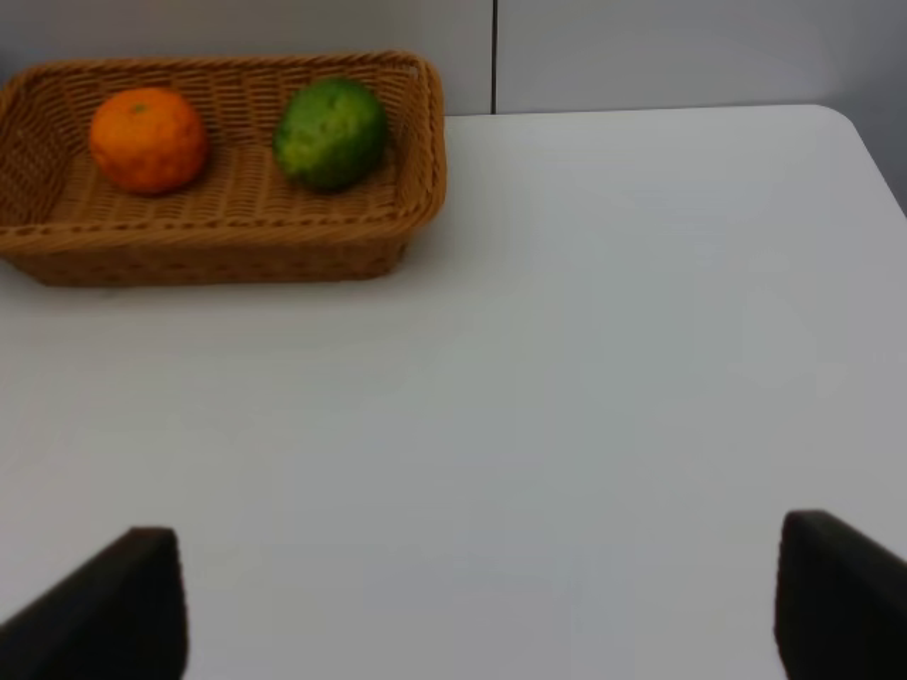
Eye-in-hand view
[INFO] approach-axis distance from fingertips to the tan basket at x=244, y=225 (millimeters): 382
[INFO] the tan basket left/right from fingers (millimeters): left by 122
